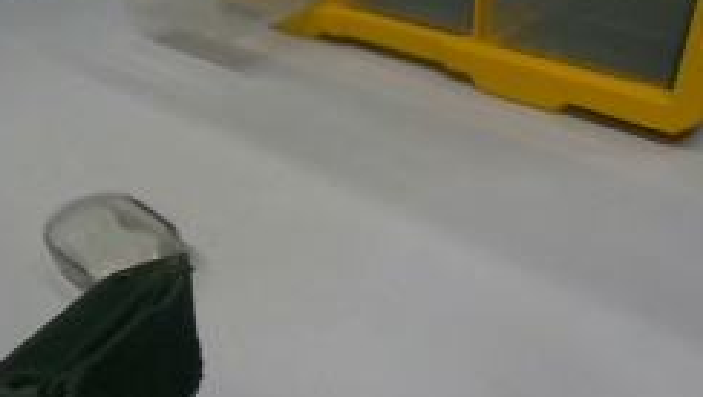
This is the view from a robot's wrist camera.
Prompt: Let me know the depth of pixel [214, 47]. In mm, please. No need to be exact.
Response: about 473 mm

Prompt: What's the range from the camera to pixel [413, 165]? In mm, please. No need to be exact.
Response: about 321 mm

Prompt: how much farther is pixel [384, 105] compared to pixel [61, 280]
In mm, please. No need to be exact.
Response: about 113 mm

